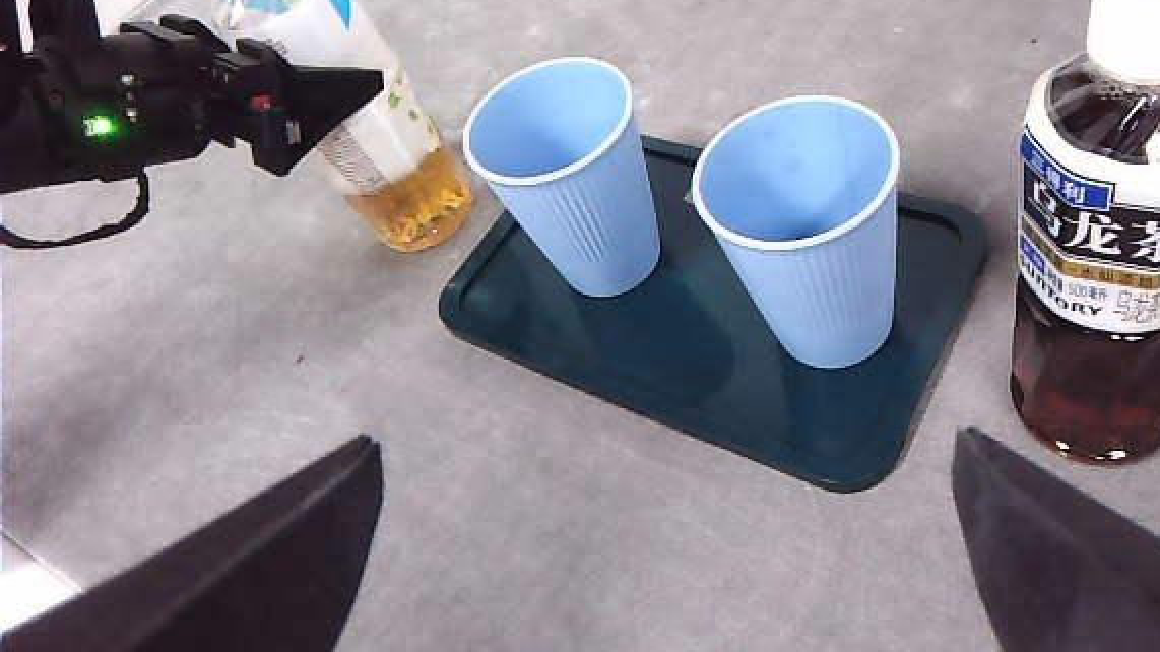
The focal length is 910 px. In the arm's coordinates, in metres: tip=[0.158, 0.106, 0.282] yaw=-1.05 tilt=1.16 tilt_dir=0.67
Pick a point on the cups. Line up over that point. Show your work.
Cups: at (565, 175)
Going straight down, the gripper lands: below the image
Error right in the image: about -0.094 m
Error up in the image: about 0.240 m
Image right, in the arm's axes = (cos(yaw), sin(yaw)) = (cos(-1.05), sin(-1.05)) = (0.498, -0.867)
Image up, in the arm's axes = (-sin(yaw), cos(yaw)) = (0.867, 0.498)
Move = error right * image right + error up * image up = -0.094 * (0.498, -0.867) + 0.240 * (0.867, 0.498) = (0.161, 0.201) m
Goal = tip + move = (0.158, 0.106) + (0.161, 0.201) = (0.319, 0.307) m
Length of the move = sqrt(0.161^2 + 0.201^2) = 0.258 m
Already lined up (within 0.02 m)? 0.258 >= 0.02, so no
